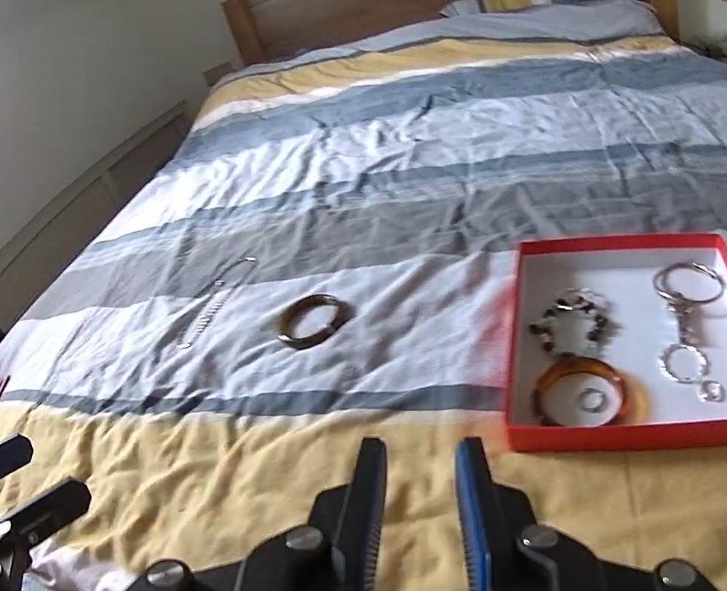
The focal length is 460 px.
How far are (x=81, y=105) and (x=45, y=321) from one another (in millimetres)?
1260

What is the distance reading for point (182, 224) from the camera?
34.15 inches

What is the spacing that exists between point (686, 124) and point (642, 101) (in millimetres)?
144

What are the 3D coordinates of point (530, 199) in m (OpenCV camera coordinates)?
(0.210, -0.125, 0.549)

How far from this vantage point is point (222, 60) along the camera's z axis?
194.3cm

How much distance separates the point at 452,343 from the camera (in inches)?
15.89

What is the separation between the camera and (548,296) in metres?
0.401

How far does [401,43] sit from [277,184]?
0.884 meters

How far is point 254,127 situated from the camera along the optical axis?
1300 mm

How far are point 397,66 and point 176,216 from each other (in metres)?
0.842

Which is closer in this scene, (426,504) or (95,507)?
(426,504)

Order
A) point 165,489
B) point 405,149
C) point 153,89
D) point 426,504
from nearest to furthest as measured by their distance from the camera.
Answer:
point 426,504
point 165,489
point 405,149
point 153,89

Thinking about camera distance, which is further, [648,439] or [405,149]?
[405,149]

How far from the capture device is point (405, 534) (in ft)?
0.920

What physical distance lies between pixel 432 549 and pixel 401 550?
2.1cm

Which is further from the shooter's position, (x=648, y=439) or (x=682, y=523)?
(x=648, y=439)

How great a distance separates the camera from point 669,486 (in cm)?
23.7

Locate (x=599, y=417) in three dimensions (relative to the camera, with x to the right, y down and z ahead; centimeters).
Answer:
(17.4, 8.9, 29.8)

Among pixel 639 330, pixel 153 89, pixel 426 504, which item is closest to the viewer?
pixel 426 504

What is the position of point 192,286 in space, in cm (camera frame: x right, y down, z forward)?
(-25.3, -1.7, 64.6)

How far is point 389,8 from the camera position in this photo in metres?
1.597

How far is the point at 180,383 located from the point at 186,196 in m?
0.651

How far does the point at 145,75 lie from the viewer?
6.082ft
